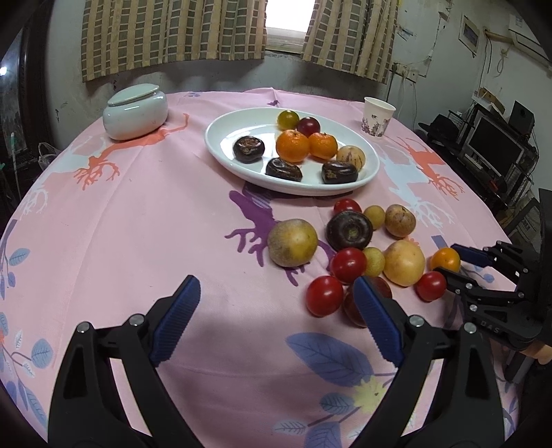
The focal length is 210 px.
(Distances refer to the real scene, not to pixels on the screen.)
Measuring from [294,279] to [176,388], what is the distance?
0.126m

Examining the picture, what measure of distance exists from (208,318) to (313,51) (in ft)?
3.258

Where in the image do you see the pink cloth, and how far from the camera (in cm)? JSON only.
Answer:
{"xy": [138, 223], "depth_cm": 18.1}

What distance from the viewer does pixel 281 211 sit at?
8.71 inches

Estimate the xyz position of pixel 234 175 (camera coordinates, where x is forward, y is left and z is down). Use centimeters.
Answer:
(25.0, 5.0, -5.2)

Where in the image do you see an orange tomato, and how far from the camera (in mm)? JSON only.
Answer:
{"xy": [445, 258], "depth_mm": 166}

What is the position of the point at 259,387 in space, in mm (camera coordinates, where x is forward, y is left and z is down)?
(106, 11, 111)

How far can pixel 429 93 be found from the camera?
92.7cm

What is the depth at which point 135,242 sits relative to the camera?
0.546 ft

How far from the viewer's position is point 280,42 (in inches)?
28.95

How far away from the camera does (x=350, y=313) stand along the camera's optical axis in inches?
5.27

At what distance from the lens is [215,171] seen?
24.6 cm

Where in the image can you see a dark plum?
[352,308]

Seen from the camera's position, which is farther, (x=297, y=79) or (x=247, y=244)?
(x=297, y=79)

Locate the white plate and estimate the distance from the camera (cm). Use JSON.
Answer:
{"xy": [242, 127], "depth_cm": 33.0}

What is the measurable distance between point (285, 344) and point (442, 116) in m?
1.430

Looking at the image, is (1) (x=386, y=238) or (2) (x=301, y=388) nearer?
(2) (x=301, y=388)

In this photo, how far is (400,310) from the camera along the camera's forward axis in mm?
77

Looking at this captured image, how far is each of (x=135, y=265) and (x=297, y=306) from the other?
141 millimetres

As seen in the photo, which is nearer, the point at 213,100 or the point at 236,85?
the point at 213,100

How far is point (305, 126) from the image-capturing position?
0.321 meters
